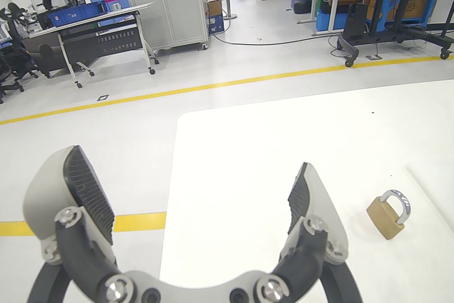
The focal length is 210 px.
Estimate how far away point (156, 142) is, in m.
1.728
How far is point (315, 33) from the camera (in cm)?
285.4
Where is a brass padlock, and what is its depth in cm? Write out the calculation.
Location: (381, 212)
Opposite edges: (378, 197), (403, 227)
Size in pixels = √((403 - 378)² + (227 - 197)²) = 39 px
Physical size ≈ 4.4 cm
Depth = focal length · physical size / size in pixels = 210 · 4.4 / 39 = 23.7 cm
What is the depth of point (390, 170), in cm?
31.6
